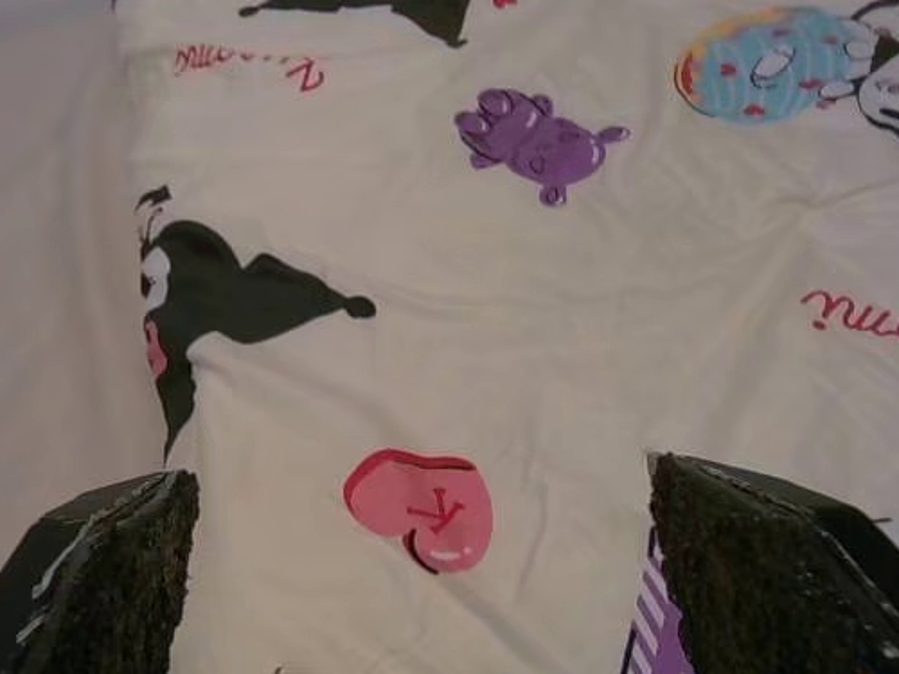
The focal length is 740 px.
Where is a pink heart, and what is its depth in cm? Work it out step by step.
Position in the image: (423, 511)
Edge pixels: (365, 461), (488, 541)
Span in pixels = √((488 − 365)² + (541 − 461)²) = 147 px
Actual span ≈ 7.2 cm
Distance = focal length × actual span / span in pixels = 740 × 7.2 / 147 = 36.2 cm
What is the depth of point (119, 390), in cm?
49.3
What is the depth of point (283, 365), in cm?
41.4
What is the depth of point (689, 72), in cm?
53.2
